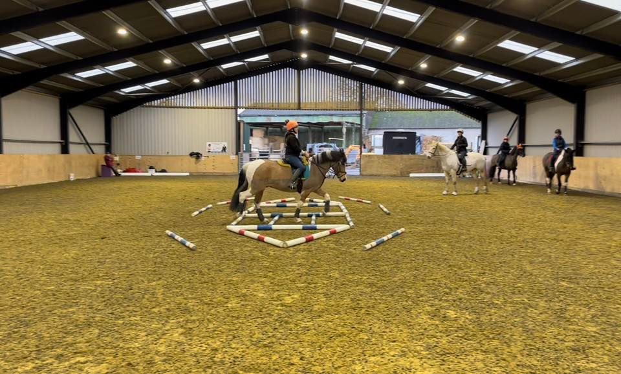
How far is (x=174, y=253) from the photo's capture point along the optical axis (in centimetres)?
459

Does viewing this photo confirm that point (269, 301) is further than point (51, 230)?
No

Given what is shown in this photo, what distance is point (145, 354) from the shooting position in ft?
7.31

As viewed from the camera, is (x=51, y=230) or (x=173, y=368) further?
(x=51, y=230)

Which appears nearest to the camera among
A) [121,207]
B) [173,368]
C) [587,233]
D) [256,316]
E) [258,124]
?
[173,368]

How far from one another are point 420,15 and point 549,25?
3557 millimetres

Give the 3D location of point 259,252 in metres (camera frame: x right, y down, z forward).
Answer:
(-0.63, 0.82, 4.61)

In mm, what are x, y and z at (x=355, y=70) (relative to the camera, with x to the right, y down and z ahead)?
(2624, -6776, 21500)

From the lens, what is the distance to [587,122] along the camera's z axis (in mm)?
14070

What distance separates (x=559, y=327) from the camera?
261 centimetres

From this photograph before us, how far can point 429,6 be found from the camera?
1073 centimetres

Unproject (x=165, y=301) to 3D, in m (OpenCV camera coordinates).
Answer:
(-1.20, 0.95, 3.07)

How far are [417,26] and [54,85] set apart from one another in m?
15.3

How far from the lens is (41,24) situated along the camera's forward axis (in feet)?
31.6

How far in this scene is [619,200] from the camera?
411 inches

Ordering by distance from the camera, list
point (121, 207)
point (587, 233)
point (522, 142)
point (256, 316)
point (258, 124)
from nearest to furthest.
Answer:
point (256, 316) → point (587, 233) → point (121, 207) → point (522, 142) → point (258, 124)

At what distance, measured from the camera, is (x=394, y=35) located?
13.9 metres

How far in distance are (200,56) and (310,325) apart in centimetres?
1695

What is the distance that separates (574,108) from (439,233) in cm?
1304

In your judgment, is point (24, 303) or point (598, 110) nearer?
point (24, 303)

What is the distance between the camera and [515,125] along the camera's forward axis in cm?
1902

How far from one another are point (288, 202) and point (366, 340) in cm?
577

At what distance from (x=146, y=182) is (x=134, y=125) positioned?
24.6 ft
